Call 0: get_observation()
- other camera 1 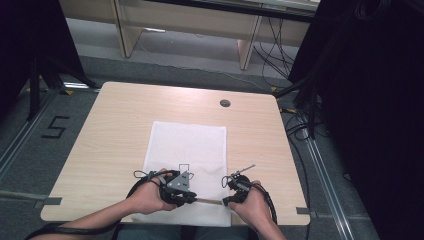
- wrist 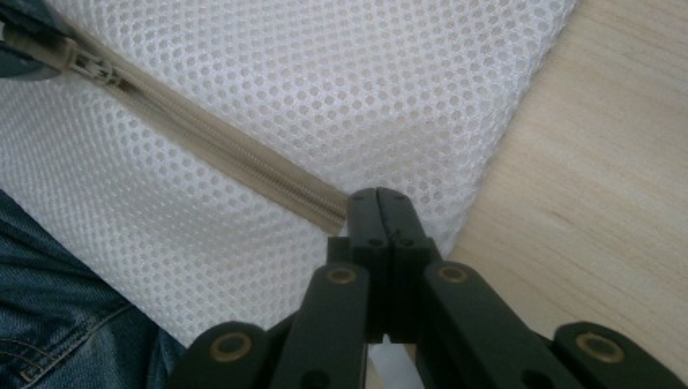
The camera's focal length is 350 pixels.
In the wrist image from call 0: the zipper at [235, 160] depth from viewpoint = 0.10 m.
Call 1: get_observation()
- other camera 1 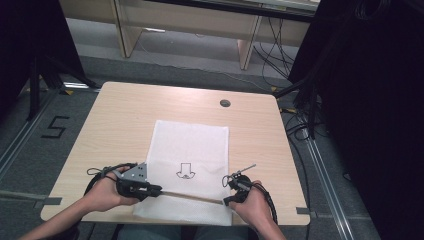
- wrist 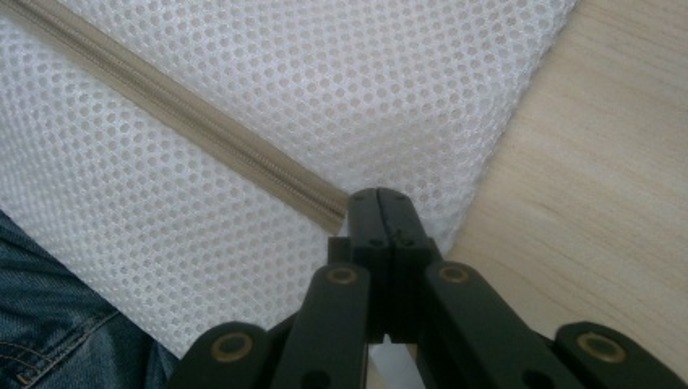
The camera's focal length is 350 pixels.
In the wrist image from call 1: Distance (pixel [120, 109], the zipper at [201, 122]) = 0.03 m.
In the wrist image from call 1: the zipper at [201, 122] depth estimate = 0.13 m.
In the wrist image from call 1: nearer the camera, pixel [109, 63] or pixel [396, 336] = Pixel [396, 336].
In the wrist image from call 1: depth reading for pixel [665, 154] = 0.10 m.
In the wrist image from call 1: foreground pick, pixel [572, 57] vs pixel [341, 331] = Pixel [341, 331].
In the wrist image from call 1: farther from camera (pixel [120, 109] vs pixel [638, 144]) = Pixel [120, 109].
